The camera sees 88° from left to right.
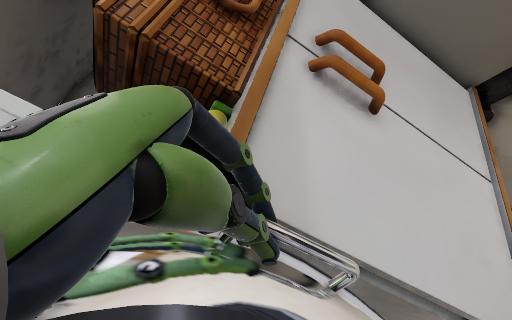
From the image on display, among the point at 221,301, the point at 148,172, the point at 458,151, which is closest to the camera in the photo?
the point at 148,172

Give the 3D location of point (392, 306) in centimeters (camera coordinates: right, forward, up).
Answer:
(18.5, 36.1, -19.9)

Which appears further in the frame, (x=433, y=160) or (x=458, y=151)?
(x=458, y=151)

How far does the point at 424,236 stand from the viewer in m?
0.358

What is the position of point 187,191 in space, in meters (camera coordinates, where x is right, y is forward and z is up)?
(-0.022, 0.085, -0.010)

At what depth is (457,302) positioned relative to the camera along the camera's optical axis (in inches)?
13.22

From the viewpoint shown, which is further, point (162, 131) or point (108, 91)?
point (108, 91)

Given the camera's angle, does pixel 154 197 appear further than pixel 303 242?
No

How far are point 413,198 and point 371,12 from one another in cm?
43.1

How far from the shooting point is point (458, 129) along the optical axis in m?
0.552

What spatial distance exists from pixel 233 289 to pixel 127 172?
0.125m

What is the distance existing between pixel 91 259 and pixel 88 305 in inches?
3.39

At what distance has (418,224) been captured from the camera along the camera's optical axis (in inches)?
14.25

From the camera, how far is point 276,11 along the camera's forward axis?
17.09 inches

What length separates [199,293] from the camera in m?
0.153

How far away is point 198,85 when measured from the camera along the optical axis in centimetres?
33.4

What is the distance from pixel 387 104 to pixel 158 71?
36.8 cm

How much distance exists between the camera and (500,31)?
1.876ft

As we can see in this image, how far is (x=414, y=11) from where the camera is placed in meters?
0.586

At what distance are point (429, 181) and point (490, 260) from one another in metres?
0.151

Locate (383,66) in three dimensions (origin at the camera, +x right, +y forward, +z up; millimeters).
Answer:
(205, 427, 150)

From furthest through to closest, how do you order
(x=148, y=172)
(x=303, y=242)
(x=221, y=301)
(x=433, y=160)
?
(x=433, y=160) > (x=303, y=242) > (x=221, y=301) > (x=148, y=172)

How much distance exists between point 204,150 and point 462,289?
15.67 inches
